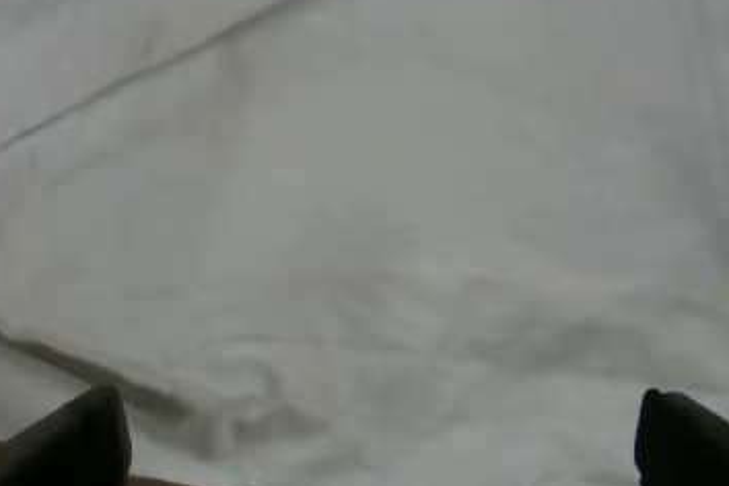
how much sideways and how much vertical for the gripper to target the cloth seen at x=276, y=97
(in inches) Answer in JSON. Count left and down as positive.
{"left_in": 1.6, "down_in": -0.1}
